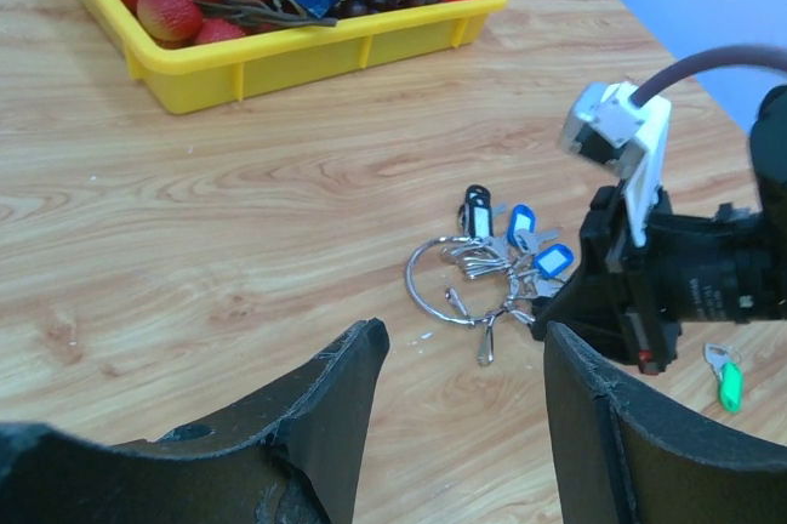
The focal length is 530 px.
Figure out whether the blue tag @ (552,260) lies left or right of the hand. Right.
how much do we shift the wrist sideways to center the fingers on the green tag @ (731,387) Right by 22.4 centimetres.
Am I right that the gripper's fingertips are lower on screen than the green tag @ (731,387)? No.
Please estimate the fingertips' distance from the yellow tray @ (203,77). 32.9 centimetres.
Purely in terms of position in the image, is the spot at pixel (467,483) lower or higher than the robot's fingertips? Lower.
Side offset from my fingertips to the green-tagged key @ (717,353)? Right by 22.2 centimetres.
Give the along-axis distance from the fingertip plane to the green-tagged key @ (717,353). 15.1 centimetres.
